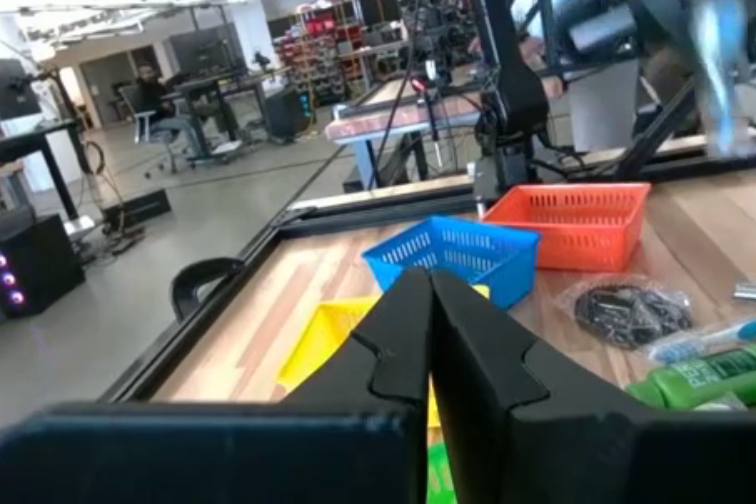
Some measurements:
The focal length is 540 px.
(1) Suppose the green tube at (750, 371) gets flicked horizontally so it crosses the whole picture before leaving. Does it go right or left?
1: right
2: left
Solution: 2: left
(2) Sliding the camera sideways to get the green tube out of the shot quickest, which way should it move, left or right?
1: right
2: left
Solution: 2: left
